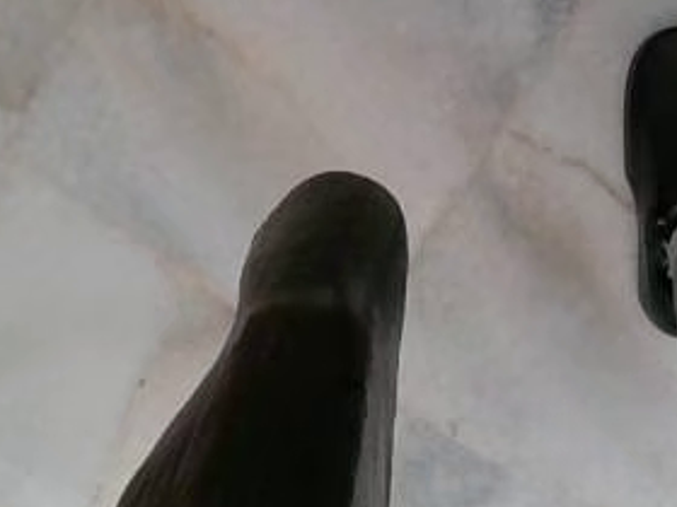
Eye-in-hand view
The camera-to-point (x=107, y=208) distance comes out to 68 cm.
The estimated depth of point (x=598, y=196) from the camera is 62 cm.
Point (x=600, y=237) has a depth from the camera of 62 cm.
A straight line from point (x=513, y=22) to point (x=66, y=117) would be 30 cm long.
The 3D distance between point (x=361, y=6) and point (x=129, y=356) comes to 29 cm.
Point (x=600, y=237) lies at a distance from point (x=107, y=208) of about 33 cm.
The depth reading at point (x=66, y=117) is 68 cm.
